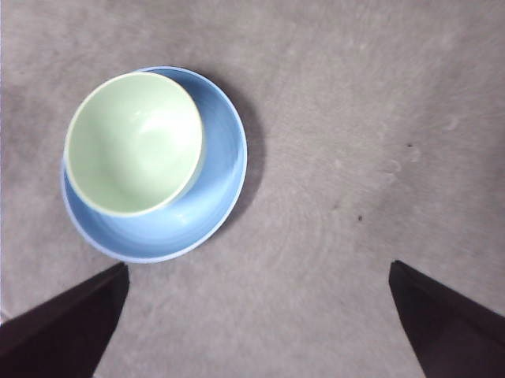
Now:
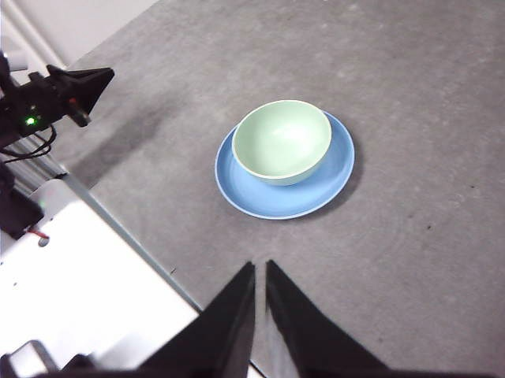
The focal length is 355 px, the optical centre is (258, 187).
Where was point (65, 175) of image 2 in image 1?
out of view
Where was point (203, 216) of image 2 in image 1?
[77, 263]
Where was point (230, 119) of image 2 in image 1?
[72, 102]
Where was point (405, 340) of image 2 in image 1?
[352, 376]
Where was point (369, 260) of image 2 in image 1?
[294, 280]
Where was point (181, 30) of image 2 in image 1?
out of view
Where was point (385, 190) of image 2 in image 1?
[298, 175]
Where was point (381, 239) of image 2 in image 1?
[304, 248]
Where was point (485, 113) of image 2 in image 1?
[416, 18]
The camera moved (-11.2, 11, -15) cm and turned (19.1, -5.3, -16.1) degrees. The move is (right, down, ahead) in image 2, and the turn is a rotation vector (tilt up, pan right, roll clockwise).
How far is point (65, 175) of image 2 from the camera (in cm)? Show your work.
In image 1: out of view, so can't triangulate
Depth ≈ 60.5 cm
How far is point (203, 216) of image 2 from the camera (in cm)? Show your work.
In image 1: (77, 263)
Lens distortion: small
Without the rotation = (77, 263) rotated by (-19.1, 5.3, 16.1) degrees = (68, 337)
Shift in x = 68 - 203 = -135 px
Pixels from centre = 68 - 258 = -190 px
Depth = (focal length × move right - pixels from centre × move ahead) / shift = (355 × (-11.2) - (-190) × (-15)) / (-135) = (-3976 - 2850) / (-135) = -6826 / (-135) = 50.6 cm
